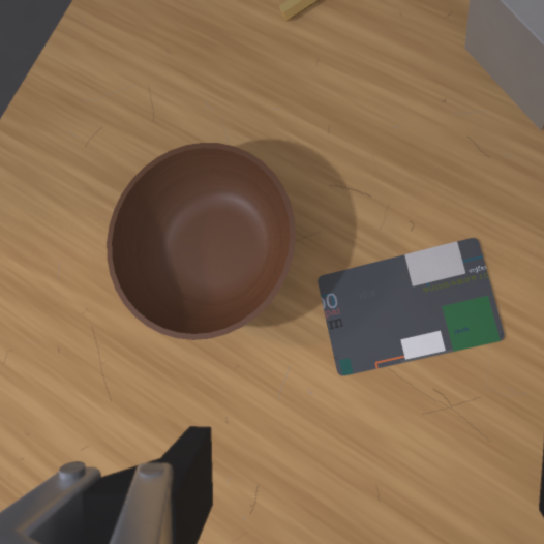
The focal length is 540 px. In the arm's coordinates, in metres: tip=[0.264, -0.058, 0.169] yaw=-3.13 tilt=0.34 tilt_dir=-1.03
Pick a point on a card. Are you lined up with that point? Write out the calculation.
Card: pixel (410, 307)
Spot straight below the gripper: (407, 408)
Error right in the picture: about 0.002 m
Error up in the picture: about 0.051 m
Picture right, in the arm's axes = (cos(yaw), sin(yaw)) = (cos(-3.13), sin(-3.13)) = (-1.000, -0.012)
Picture up, in the arm's axes = (-sin(yaw), cos(yaw)) = (0.012, -1.000)
Move = error right * picture right + error up * picture up = 0.002 * (-1.000, -0.012) + 0.051 * (0.012, -1.000) = (-0.001, -0.051) m
Goal = tip + move = (0.264, -0.058) + (-0.001, -0.051) = (0.263, -0.109) m
Length of the move = sqrt((-0.001)^2 + (-0.051)^2) = 0.051 m
Lined up (within 0.02 m)? 0.051 >= 0.02, so no
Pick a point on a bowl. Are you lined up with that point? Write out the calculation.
Bowl: pixel (201, 241)
Spot straight below the gripper: (407, 408)
Error right in the picture: about -0.113 m
Error up in the picture: about 0.088 m
Picture right, in the arm's axes = (cos(yaw), sin(yaw)) = (cos(-3.13), sin(-3.13)) = (-1.000, -0.012)
Picture up, in the arm's axes = (-sin(yaw), cos(yaw)) = (0.012, -1.000)
Move = error right * picture right + error up * picture up = -0.113 * (-1.000, -0.012) + 0.088 * (0.012, -1.000) = (0.114, -0.087) m
Goal = tip + move = (0.264, -0.058) + (0.114, -0.087) = (0.378, -0.145) m
Length of the move = sqrt(0.114^2 + (-0.087)^2) = 0.143 m
Lined up (within 0.02 m)? 0.143 >= 0.02, so no
